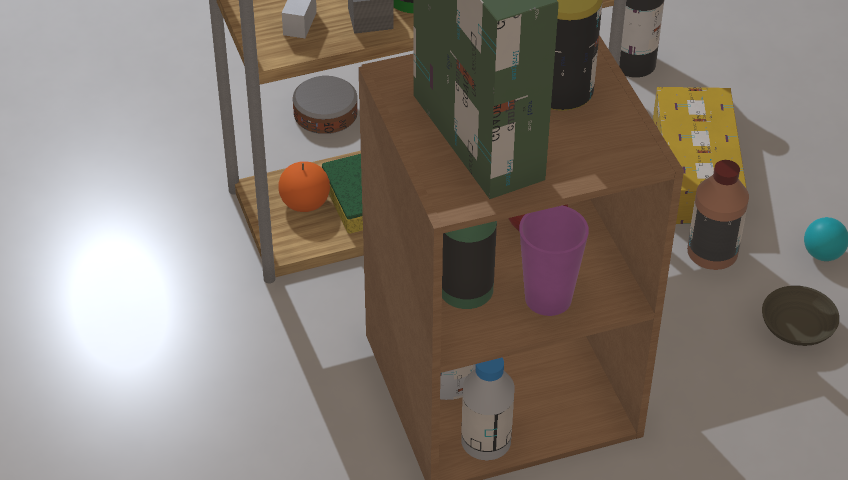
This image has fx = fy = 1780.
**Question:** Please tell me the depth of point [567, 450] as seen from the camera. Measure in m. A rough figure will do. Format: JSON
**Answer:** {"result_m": 2.0}

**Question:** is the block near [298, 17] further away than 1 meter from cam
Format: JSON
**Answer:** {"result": true}

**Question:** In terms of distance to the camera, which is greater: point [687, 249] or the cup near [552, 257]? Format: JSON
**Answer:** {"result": "point [687, 249]"}

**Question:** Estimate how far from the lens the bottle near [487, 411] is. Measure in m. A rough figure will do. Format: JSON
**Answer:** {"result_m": 1.9}

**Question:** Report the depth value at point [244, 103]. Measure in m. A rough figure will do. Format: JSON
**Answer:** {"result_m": 2.4}

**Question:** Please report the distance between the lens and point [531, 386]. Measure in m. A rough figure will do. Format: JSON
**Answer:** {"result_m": 2.0}

